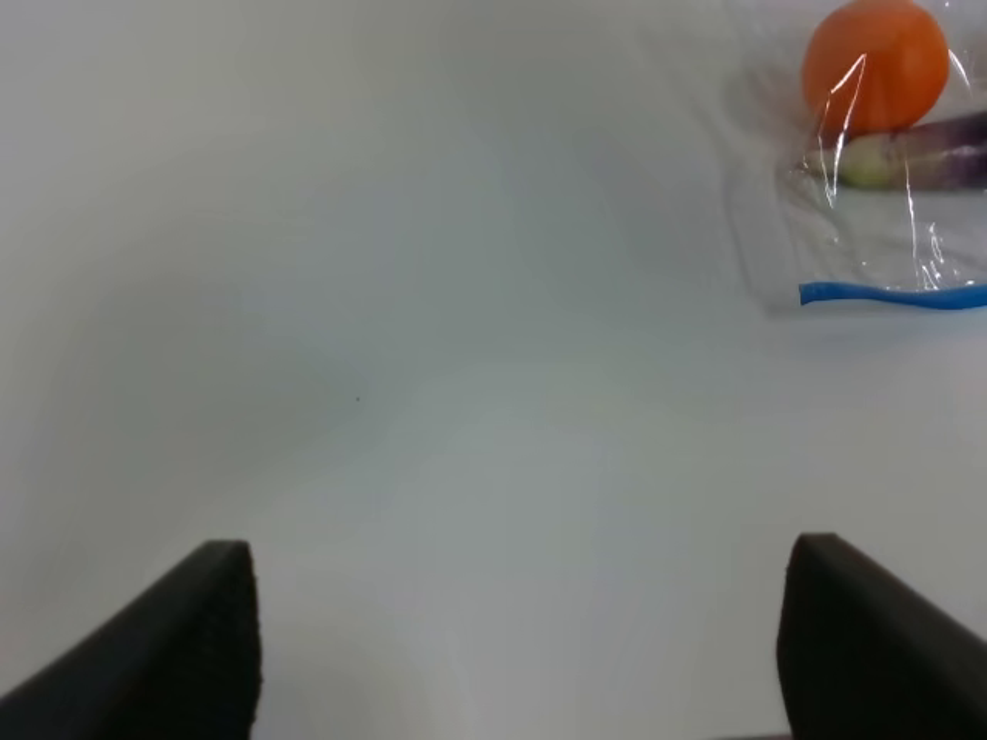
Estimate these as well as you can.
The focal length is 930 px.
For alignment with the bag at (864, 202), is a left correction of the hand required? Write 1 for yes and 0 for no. 0
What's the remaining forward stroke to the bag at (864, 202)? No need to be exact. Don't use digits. thirty-seven centimetres
